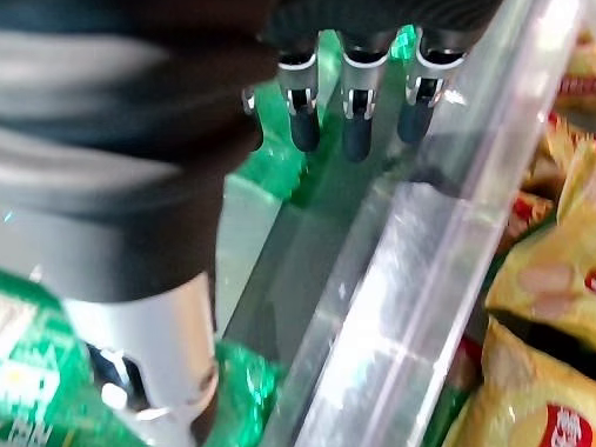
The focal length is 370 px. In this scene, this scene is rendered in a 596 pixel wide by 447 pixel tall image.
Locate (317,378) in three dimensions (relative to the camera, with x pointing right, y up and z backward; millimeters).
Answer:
(7, -56, -134)

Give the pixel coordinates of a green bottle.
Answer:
(84, 406)

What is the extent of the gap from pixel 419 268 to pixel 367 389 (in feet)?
0.14

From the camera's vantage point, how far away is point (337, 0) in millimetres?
67

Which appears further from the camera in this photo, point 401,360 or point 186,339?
point 401,360

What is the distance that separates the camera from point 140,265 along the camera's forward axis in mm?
57

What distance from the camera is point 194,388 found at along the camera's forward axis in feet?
0.25

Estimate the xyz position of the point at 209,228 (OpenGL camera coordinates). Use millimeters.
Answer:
(-15, -1, -63)

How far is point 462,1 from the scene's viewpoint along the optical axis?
0.244 ft

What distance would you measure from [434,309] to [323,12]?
0.09 meters

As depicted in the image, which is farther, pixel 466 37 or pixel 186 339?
pixel 466 37

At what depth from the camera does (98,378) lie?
7.2 cm

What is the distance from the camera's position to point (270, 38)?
80mm

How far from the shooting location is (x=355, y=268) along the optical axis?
15.4 cm

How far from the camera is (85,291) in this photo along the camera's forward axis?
0.06m

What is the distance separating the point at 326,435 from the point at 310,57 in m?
0.13

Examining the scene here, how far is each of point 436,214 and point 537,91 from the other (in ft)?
0.19

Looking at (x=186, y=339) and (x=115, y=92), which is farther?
(x=186, y=339)
